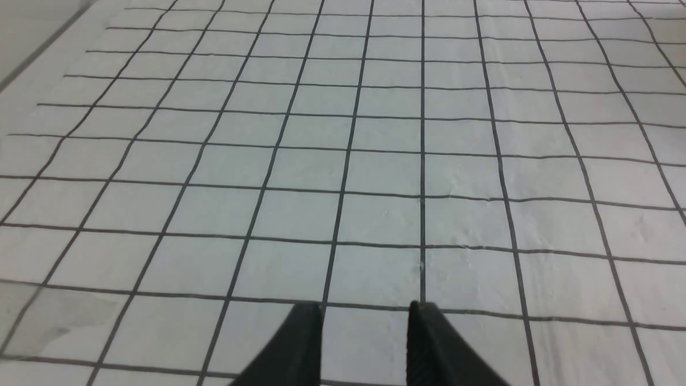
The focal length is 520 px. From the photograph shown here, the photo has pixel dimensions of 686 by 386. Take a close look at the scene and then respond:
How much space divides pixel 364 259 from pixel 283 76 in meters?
0.199

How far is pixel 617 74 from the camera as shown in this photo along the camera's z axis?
406 mm

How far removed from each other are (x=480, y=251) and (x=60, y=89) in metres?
0.338

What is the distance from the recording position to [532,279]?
263 millimetres

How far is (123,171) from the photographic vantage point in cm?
33.4

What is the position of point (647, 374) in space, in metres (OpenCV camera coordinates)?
(0.131, 0.078, 0.224)

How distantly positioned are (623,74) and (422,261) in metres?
0.253

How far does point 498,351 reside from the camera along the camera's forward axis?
0.234 m

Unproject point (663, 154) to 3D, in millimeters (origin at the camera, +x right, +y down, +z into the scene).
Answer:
(204, -25, 336)

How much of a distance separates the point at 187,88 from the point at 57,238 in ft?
0.529

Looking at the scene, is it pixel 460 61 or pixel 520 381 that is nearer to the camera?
pixel 520 381

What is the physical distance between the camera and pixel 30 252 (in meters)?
0.285

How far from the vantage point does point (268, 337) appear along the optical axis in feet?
0.793

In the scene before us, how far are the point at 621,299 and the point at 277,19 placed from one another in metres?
0.376

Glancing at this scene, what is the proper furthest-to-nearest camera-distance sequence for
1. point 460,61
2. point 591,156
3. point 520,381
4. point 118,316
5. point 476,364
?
point 460,61, point 591,156, point 118,316, point 520,381, point 476,364

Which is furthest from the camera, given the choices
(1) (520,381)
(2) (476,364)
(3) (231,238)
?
(3) (231,238)

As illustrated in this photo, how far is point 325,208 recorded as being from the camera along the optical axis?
0.304 m

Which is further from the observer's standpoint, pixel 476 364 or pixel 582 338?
pixel 582 338

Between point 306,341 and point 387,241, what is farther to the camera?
point 387,241

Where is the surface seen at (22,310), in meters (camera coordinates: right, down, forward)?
(-0.156, 0.057, 0.256)

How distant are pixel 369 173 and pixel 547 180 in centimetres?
10.8

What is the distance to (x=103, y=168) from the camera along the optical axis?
33.7 centimetres

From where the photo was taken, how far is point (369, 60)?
433mm
